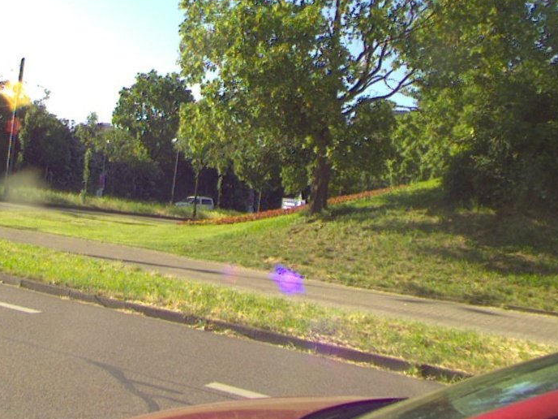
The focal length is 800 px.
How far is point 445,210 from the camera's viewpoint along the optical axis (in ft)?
75.7

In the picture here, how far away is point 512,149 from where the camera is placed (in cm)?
2249

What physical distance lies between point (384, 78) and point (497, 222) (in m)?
6.45

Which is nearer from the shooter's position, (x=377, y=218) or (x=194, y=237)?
(x=377, y=218)

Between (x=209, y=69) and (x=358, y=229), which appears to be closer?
(x=358, y=229)

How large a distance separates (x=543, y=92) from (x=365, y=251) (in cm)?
559

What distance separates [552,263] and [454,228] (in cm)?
320

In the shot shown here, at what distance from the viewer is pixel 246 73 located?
20.1 meters

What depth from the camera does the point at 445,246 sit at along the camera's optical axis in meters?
20.7

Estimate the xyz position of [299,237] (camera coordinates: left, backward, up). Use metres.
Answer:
(-0.50, -23.24, -0.77)

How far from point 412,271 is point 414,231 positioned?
275 centimetres

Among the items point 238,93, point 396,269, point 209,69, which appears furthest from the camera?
point 209,69

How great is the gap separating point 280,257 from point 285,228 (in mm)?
3650

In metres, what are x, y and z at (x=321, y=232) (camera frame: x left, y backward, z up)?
(-1.10, -23.40, -0.64)

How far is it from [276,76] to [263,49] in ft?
2.31

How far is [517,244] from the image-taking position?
2024 centimetres

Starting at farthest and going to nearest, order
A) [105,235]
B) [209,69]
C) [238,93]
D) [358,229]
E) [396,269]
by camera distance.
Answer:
1. [105,235]
2. [209,69]
3. [358,229]
4. [238,93]
5. [396,269]

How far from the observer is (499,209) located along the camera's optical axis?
2257 centimetres

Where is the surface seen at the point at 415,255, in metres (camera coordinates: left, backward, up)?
(-3.14, -20.25, -1.05)

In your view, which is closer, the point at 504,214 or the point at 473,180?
the point at 504,214

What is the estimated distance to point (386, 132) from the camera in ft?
69.8

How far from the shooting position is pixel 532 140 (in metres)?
22.0

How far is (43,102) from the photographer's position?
201 ft
